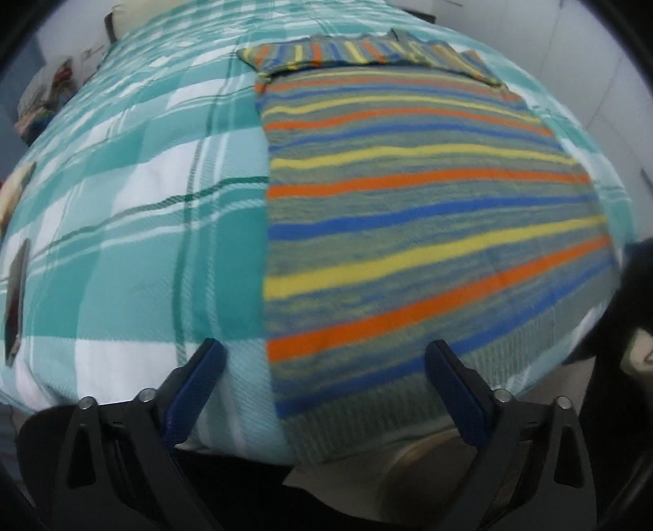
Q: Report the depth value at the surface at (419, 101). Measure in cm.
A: 17.7
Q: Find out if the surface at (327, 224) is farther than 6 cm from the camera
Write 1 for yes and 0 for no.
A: 1
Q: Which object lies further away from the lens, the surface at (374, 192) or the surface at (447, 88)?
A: surface at (447, 88)
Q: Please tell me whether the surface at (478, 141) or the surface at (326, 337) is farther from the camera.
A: surface at (478, 141)
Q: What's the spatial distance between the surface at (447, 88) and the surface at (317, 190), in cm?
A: 22.2
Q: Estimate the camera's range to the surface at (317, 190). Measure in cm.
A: 13.0
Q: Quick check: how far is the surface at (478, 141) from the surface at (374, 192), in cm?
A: 11.8
